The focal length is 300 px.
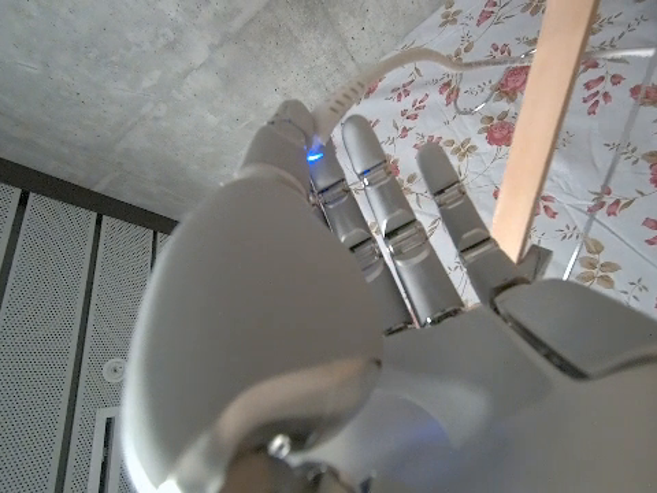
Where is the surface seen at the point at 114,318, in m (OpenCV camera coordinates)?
(-0.740, 0.232, 1.127)

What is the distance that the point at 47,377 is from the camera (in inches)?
36.88

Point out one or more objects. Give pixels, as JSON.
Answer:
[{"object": "cable", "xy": [382, 71]}, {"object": "wooden hanger", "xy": [546, 123]}]

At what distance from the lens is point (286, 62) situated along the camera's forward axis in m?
0.89

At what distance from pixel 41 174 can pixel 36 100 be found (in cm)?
30.7

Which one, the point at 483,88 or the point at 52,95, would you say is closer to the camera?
the point at 483,88

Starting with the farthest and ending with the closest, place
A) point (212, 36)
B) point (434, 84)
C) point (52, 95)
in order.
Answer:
point (52, 95) > point (212, 36) > point (434, 84)

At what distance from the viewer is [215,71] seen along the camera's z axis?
892 mm

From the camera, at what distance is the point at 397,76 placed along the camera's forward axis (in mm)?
738

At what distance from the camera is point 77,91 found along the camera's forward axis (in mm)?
897

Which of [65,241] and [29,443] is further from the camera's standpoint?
[65,241]

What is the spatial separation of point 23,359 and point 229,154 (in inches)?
31.74

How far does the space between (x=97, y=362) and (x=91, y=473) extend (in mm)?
288

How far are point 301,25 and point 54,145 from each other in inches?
33.37

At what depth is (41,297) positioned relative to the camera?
99.3 centimetres

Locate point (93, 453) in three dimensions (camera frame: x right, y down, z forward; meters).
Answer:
(-0.688, 0.565, 0.951)

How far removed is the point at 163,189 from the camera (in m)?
1.28

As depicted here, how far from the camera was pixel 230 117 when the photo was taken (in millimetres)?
1024
